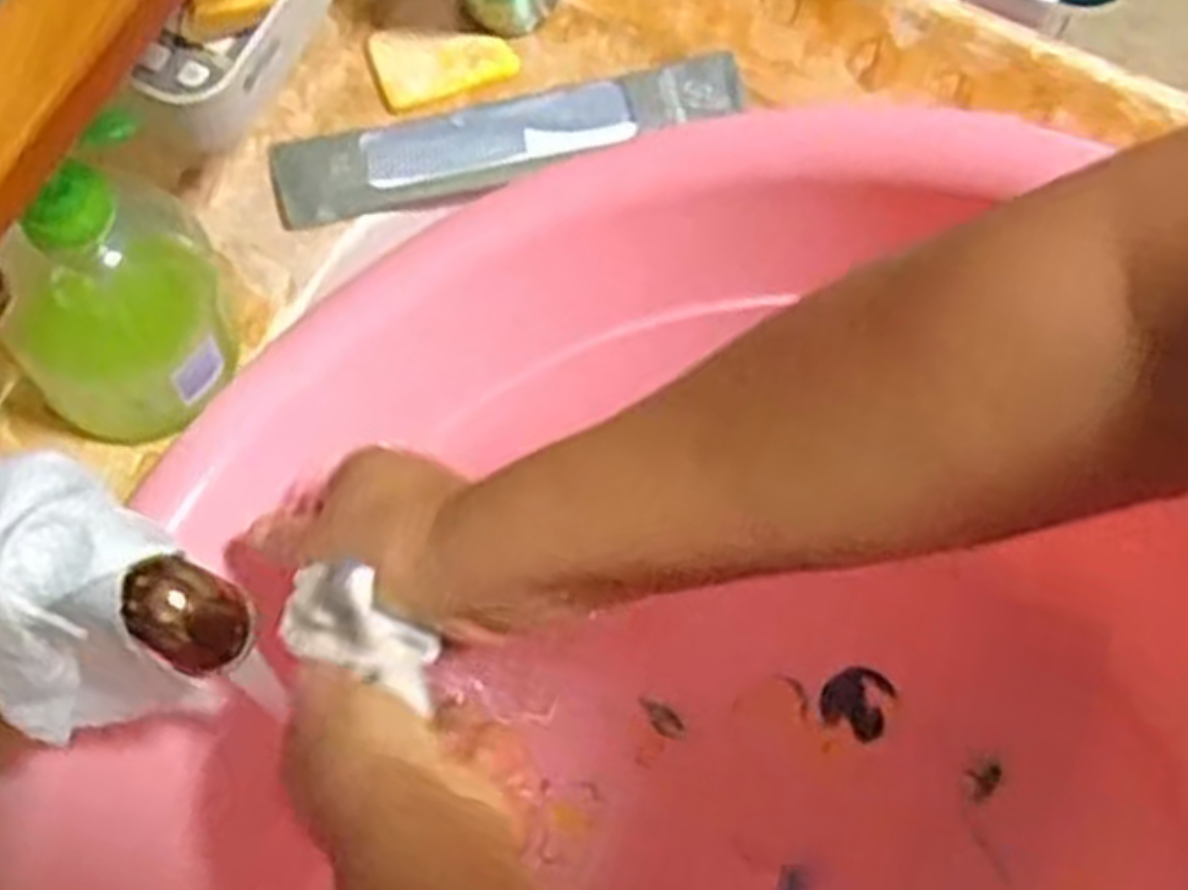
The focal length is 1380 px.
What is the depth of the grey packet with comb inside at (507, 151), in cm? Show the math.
Opposite edges: (273, 194), (744, 93)
True size ≈ 22.2 cm
Size in pixels = √((744 - 273)² + (194 - 93)²) = 482 px
Depth = focal length × true size / size in pixels = 1380 × 22.2 / 482 = 63.6 cm
